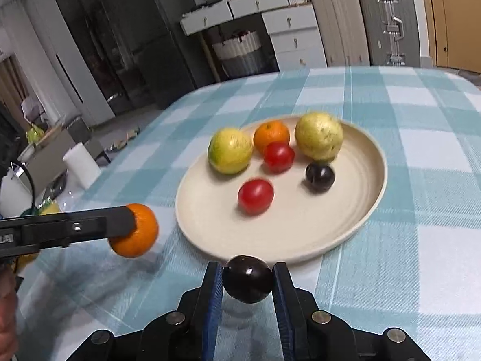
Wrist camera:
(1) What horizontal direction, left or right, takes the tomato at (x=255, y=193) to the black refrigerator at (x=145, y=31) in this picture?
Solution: left
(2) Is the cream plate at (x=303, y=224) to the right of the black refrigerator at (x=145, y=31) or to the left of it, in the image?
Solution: right
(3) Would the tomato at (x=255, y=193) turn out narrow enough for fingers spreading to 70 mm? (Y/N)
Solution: Y
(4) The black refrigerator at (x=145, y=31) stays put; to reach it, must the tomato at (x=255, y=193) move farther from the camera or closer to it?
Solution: farther
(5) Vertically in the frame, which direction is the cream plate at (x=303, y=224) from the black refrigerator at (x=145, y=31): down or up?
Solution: down
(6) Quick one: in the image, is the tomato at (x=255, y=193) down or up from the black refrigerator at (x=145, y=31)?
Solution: down
